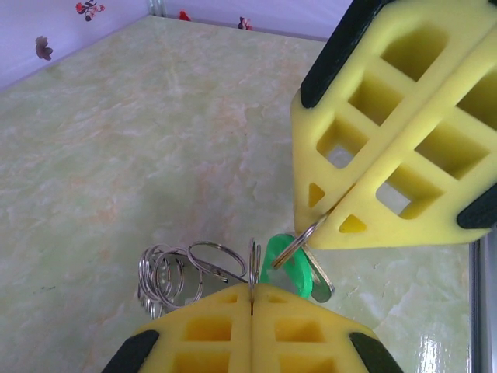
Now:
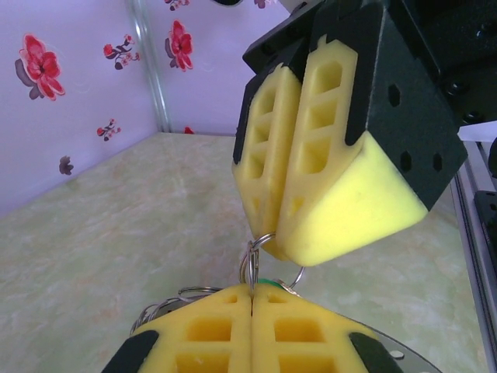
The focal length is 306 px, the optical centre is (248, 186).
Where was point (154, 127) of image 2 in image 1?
[144, 8]
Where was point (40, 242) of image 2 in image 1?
[26, 136]
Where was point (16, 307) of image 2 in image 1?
[10, 202]
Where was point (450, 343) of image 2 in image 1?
[438, 265]
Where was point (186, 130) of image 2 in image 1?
[181, 16]
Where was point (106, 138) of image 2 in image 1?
[87, 18]
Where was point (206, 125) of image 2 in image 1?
[205, 11]
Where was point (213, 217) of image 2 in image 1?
[213, 122]
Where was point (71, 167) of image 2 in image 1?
[50, 51]
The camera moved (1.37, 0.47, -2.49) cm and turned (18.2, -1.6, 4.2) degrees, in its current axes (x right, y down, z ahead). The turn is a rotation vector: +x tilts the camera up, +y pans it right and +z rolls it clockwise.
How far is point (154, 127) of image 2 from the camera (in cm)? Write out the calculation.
Match in image 1: (144, 8)
Lens distortion: small
Without the rotation = (144, 8) rotated by (-18.2, 1.6, -4.2) degrees = (157, 128)
Shift in x = 157 - 154 = 3 px, too small to triangulate
Depth ≈ 88.7 cm
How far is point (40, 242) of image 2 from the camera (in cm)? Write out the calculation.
Match in image 1: (26, 136)
Lens distortion: small
Without the rotation = (26, 136) rotated by (-18.2, 1.6, -4.2) degrees = (38, 250)
Shift in y = 250 - 242 = 8 px, too small to triangulate
Depth ≈ 45.4 cm
